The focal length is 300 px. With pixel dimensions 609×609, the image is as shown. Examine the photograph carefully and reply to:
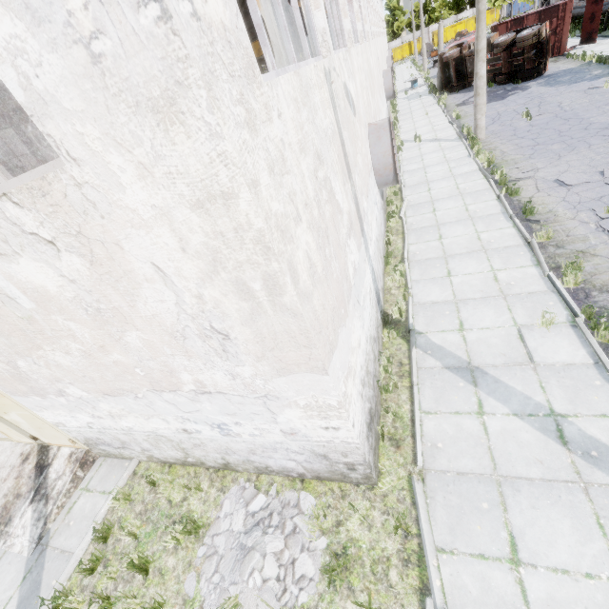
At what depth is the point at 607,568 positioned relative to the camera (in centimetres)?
347

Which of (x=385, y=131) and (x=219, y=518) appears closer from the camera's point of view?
(x=219, y=518)

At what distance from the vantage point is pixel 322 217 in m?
3.58

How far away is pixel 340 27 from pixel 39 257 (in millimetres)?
9157

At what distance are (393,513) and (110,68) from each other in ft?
18.2

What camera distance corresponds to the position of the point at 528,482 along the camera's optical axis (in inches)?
168

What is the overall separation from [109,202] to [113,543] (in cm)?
634

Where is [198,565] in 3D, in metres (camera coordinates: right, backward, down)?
(-1.68, -4.81, 4.12)

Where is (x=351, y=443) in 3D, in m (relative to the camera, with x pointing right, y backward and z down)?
(0.63, -4.09, 1.87)

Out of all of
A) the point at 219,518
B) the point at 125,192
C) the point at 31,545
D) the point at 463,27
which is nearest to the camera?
the point at 125,192

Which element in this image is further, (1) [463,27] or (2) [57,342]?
(1) [463,27]

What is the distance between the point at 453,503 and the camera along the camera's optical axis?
437cm

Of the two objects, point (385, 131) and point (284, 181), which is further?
point (385, 131)

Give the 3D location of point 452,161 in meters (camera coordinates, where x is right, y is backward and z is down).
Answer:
(6.83, -14.06, -6.61)

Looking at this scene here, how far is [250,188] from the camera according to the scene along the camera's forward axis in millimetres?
2059

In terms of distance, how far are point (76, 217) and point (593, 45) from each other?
1390 inches

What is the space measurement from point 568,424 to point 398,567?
3.30 meters

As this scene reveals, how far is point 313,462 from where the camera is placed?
15.7 ft

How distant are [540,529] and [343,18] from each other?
11.2 meters

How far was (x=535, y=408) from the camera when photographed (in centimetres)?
498

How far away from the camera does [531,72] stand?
20.1 m

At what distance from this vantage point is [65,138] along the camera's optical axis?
2.06 m

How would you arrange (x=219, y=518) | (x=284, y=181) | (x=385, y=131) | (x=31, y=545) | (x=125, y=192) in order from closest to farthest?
(x=125, y=192)
(x=284, y=181)
(x=219, y=518)
(x=31, y=545)
(x=385, y=131)
